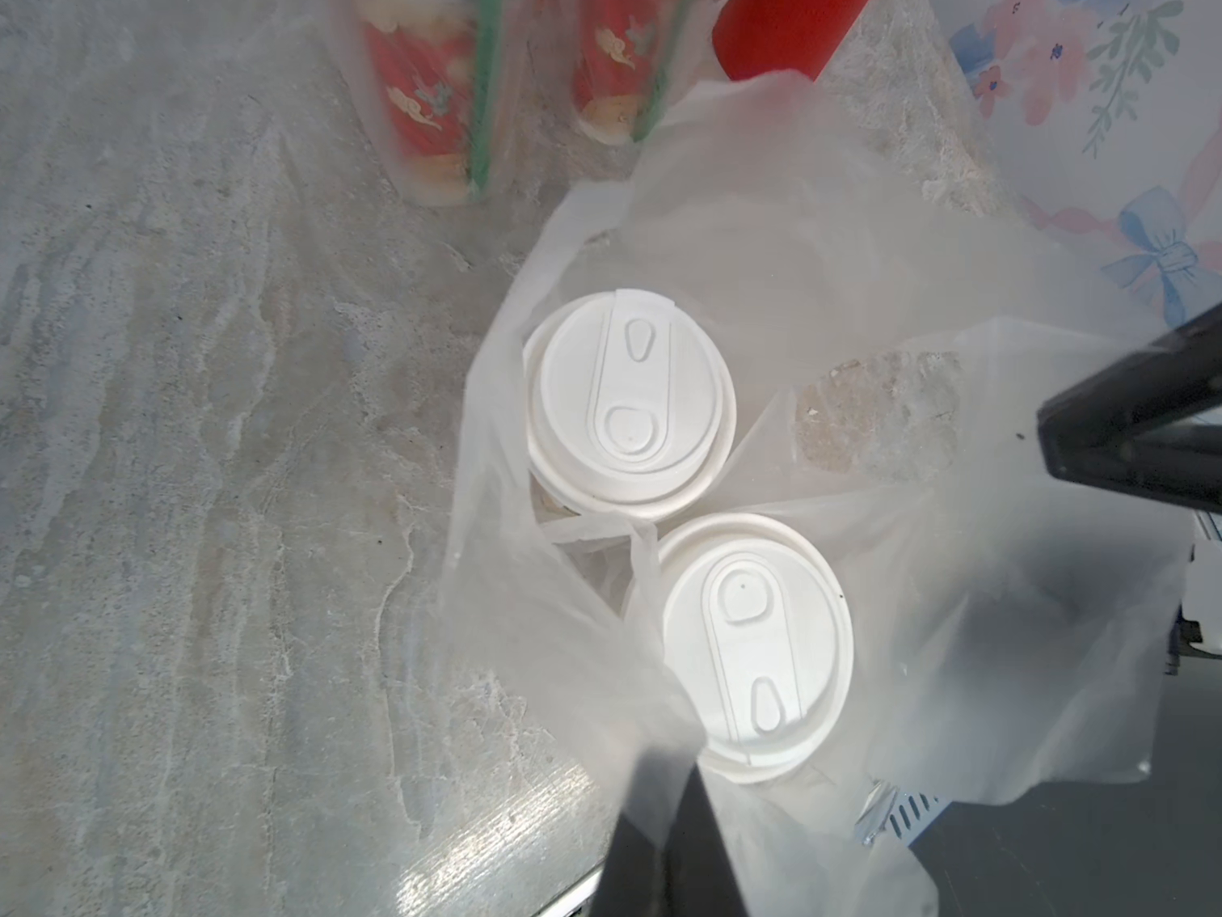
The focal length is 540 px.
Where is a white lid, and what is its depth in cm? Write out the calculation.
Position in the image: (760, 631)
Endpoints: (664, 651), (852, 642)
Apparent size = √((852 − 664)² + (651 − 642)²) = 188 px
Actual size ≈ 6.8 cm
Depth = focal length × actual size ÷ apparent size = 540 × 6.8 ÷ 188 = 19.5 cm
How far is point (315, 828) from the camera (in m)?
0.298
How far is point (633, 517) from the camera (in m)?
0.203
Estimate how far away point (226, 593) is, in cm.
30.1
